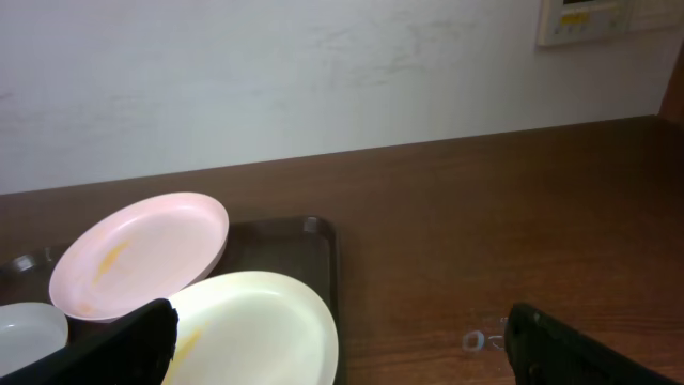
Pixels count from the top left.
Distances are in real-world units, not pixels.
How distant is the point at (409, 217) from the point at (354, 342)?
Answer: approx 18.5 centimeters
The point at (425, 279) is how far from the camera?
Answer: 33.3 centimeters, roughly.
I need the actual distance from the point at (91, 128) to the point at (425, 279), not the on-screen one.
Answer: That's roughly 58.7 centimeters.
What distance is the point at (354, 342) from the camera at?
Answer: Roughly 28.2 centimeters from the viewpoint.
